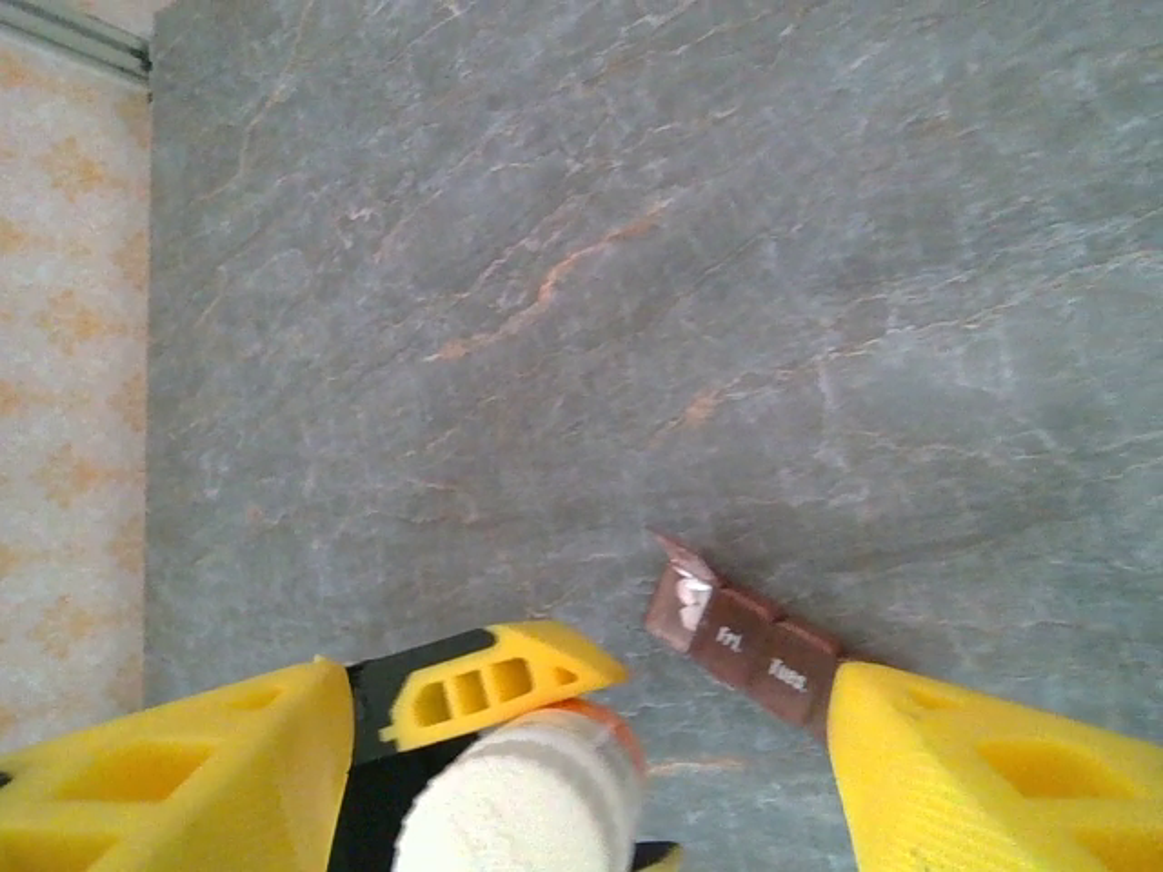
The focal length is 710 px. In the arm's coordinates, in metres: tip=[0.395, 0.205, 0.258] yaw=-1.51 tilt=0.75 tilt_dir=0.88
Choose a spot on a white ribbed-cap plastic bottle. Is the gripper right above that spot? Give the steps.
White ribbed-cap plastic bottle: pixel (542, 798)
Spot straight below the gripper: (918, 532)
Gap right in the image ≈ -0.030 m
Gap up in the image ≈ -0.032 m
Image right, in the arm's axes = (cos(yaw), sin(yaw)) = (cos(-1.51), sin(-1.51)) = (0.061, -0.998)
Image up, in the arm's axes = (-sin(yaw), cos(yaw)) = (0.998, 0.061)
Move = gap right * image right + gap up * image up = -0.030 * (0.061, -0.998) + (-0.032) * (0.998, 0.061) = (-0.034, 0.028) m
New position = tip + move = (0.395, 0.205) + (-0.034, 0.028) = (0.361, 0.233) m
Distance to move = sqrt((-0.034)^2 + 0.028^2) = 0.044 m
Lined up (within 0.02 m)? 0.044 >= 0.02, so no
